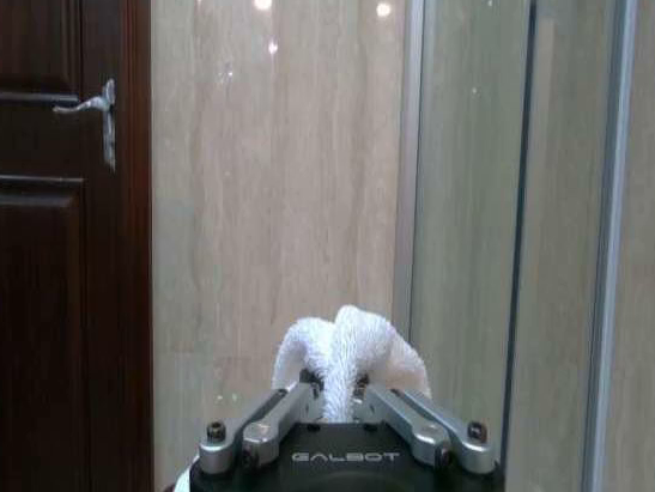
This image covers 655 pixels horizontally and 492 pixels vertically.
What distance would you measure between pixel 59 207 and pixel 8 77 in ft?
0.743

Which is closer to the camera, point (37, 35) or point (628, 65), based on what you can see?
point (628, 65)

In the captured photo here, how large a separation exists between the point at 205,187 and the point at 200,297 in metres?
0.165

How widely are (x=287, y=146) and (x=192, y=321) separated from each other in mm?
325

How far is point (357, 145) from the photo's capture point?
0.784 m

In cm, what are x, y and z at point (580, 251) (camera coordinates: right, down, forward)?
(24.2, 0.4, 38.2)

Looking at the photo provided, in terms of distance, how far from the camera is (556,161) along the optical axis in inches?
15.88

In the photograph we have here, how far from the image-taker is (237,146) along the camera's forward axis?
2.508 ft

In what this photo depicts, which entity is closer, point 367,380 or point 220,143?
point 367,380

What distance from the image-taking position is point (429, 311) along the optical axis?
2.563 feet

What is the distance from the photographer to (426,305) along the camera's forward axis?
78.0 centimetres

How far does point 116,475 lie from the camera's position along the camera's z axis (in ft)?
2.897

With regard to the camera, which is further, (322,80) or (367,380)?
(322,80)

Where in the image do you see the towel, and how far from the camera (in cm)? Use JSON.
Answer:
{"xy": [347, 351], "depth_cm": 18.6}

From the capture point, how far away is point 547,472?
0.402m

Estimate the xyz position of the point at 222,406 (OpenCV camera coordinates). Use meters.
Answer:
(-0.215, 0.246, 0.790)

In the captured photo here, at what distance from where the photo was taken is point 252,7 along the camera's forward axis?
75.2 centimetres

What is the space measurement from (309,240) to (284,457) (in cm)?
65.9
